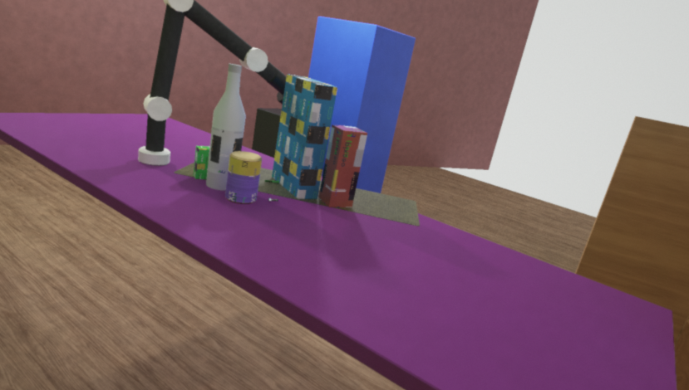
- hey which is further back, point x=291, y=75 or the can at x=243, y=177
Answer in JSON.
- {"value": "point x=291, y=75"}
- How far is the box at x=303, y=135 from me, looking through this camera? (in meters) Answer in JSON.
- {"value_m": 1.132}
- camera to point x=196, y=12 distance pls
(in meters) Answer in JSON.
- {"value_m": 1.127}
- The bottle at x=226, y=130 to the box at x=303, y=135, how far? (in meters) Answer in JSON.
- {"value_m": 0.189}
- What's the distance to the bottle at x=226, y=130 from the camera position? (in meters) Answer in JSON.
- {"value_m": 1.067}
- Can you tell how far point x=409, y=312 is from the camera? (in meters) Answer in JSON.
- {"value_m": 0.729}
- how far away is point x=308, y=80 from the camera in this shot
(in meters) Answer in JSON.
- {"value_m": 1.121}
- how far is point x=196, y=12 from the can at x=243, y=177 in real life
(in meters) Answer in JSON.
- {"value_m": 0.452}
